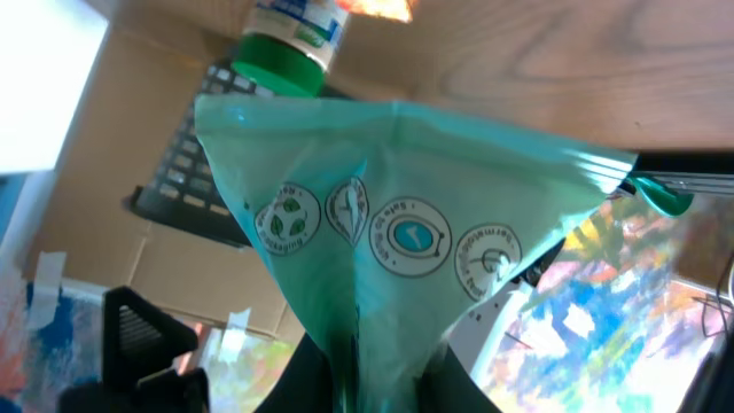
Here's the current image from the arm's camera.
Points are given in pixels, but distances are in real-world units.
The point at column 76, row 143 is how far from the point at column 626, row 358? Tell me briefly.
roughly 191 cm
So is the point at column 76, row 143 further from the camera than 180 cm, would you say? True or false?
false
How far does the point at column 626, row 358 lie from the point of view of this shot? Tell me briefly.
Somewhere near 141 cm.
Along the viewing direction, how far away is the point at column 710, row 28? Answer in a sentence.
Its depth is about 18 cm.
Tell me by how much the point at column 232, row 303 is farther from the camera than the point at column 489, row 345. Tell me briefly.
Close to 52 cm.
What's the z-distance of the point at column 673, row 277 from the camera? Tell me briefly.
Roughly 142 cm.
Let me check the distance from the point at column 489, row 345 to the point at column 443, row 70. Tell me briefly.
About 33 cm.
